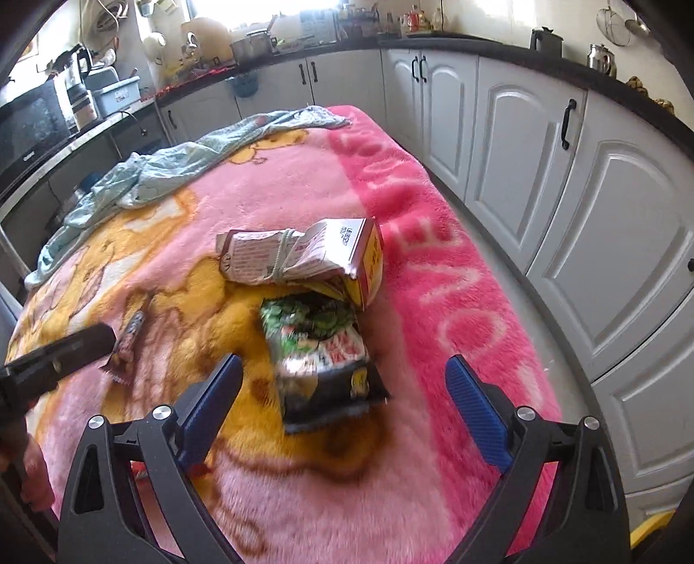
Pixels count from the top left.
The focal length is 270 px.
Operator: For pixel x=551, y=327 and pixel x=141, y=389, whose distance to the camera is larger? Tell me briefly.
Robot: The farther one is pixel x=551, y=327.
Operator: Pixel x=244, y=485 vs pixel x=384, y=124: is the first one nearer the camera?
Robot: Yes.
Operator: Say which is nearer to the lens: pixel x=386, y=447 or pixel x=463, y=211. Tell me briefly.
Robot: That's pixel x=386, y=447.
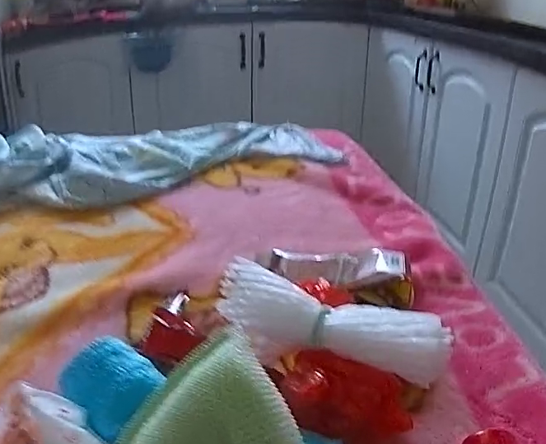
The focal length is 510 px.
Operator: For pixel x=133, y=220 and pixel x=401, y=150, whose distance to the camera is larger? Tell me briefly.
Robot: The farther one is pixel x=401, y=150.
Operator: Pixel x=57, y=432 vs pixel x=74, y=67: is the first one nearer the camera?
Robot: Yes.
Operator: Say which is nearer to the lens: pixel x=137, y=380 or pixel x=189, y=95. Tell me briefly.
Robot: That's pixel x=137, y=380.
